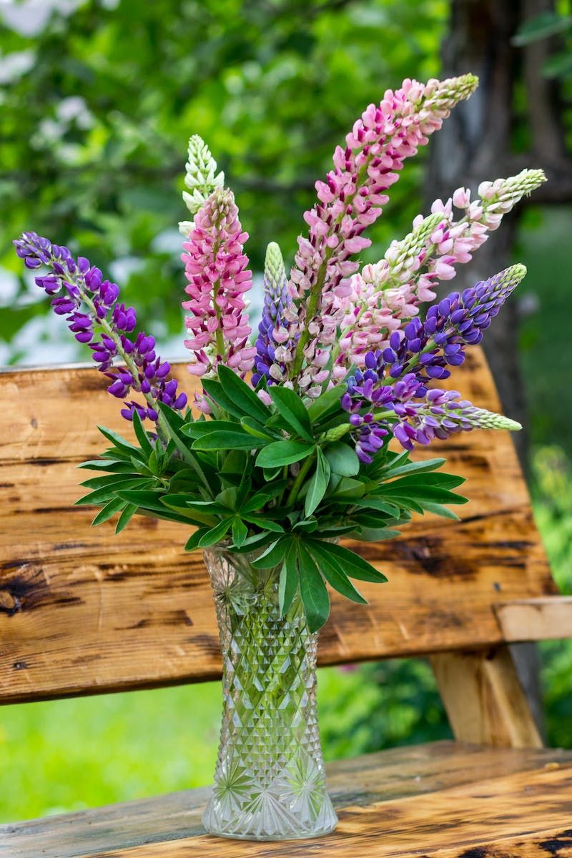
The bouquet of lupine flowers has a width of 0.5 m.
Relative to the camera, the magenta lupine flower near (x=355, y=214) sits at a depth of 1.3 m.
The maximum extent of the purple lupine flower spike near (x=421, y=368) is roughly 0.2 m.
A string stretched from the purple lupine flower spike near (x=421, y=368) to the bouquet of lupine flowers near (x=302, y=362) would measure 0.1 m.
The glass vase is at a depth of 1.4 m.
